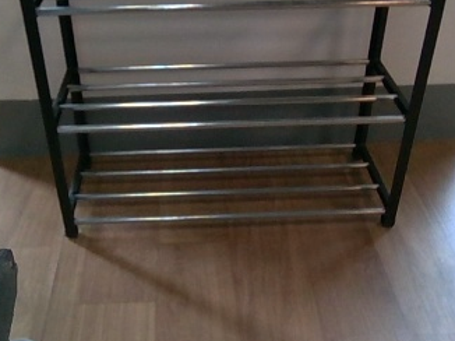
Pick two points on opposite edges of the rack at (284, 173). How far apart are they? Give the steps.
Actual size ≈ 49.1 cm
Edges: (23, 19), (441, 19)
Size in the image = 441 - 23 = 418 px
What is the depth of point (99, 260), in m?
0.796
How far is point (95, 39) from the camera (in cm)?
92.3
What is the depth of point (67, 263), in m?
0.791
